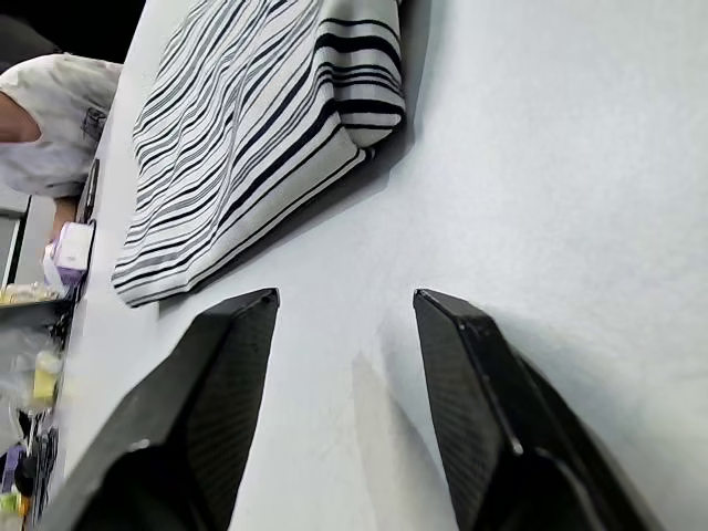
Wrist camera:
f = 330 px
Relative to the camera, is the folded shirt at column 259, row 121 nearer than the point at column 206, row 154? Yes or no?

yes

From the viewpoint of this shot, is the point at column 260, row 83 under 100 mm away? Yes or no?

no

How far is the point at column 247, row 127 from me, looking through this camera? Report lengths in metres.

0.170 m

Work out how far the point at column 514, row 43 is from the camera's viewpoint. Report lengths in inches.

4.0 in

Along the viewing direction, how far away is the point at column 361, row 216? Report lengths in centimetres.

13.4 cm

